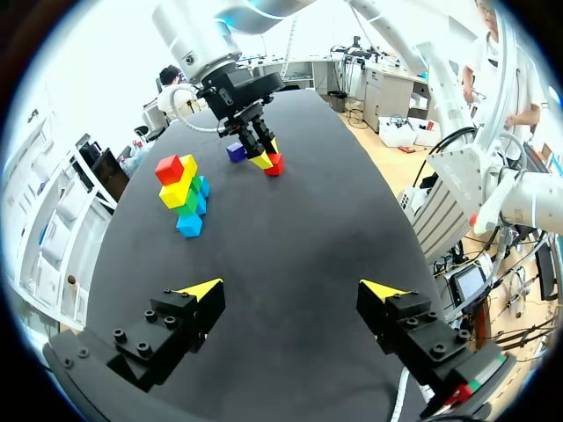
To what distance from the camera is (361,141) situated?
1.74 metres

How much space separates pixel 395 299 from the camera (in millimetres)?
69

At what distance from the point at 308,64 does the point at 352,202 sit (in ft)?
9.49

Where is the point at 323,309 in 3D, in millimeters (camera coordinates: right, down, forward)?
(39, 112, 197)

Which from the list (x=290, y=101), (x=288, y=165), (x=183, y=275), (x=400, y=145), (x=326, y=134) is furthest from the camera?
(x=400, y=145)

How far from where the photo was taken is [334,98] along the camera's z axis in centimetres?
207.5

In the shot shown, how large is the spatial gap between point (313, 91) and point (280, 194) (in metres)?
0.61

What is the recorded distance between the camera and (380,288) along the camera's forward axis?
88 millimetres

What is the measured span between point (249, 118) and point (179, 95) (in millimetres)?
1976

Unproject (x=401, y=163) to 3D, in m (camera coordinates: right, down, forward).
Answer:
(1.066, -0.499, 1.492)

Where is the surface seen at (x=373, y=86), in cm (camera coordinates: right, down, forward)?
(89.5, -138.2, 148.6)

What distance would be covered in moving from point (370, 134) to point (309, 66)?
1.48 m

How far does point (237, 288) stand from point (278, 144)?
32.6 cm

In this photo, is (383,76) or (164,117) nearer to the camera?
(383,76)

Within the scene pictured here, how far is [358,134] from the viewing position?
1.82 m

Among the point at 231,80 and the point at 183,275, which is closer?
the point at 231,80

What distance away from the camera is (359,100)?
2.10 m

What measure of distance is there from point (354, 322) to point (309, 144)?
36.2cm

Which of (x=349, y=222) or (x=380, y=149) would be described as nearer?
(x=349, y=222)

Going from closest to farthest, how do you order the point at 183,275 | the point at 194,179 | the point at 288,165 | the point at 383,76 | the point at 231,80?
the point at 231,80 < the point at 183,275 < the point at 194,179 < the point at 288,165 < the point at 383,76

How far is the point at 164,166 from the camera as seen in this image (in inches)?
8.19

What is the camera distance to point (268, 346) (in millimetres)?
174

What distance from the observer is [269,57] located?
72.37 inches
